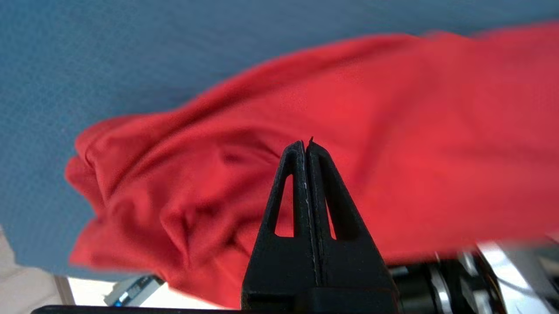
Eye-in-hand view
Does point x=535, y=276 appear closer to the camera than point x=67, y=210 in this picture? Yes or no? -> no
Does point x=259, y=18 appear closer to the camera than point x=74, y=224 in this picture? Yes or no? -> yes
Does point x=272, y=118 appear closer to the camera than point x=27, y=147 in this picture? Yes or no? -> yes
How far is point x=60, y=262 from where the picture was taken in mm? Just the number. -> 284
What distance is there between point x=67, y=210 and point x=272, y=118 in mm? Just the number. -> 200
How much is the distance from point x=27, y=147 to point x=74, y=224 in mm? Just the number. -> 76
